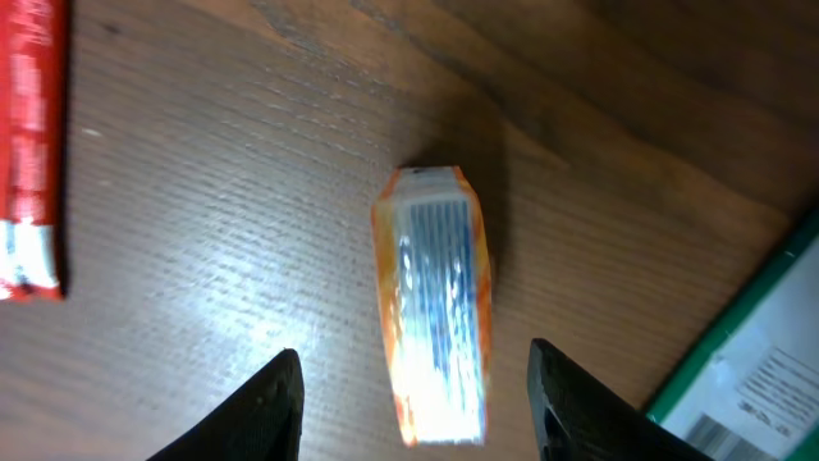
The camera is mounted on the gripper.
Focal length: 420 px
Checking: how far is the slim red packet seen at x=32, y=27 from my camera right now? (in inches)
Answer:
5.0
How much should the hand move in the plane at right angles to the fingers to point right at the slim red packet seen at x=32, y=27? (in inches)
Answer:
left: 4.5, then up: 2.9
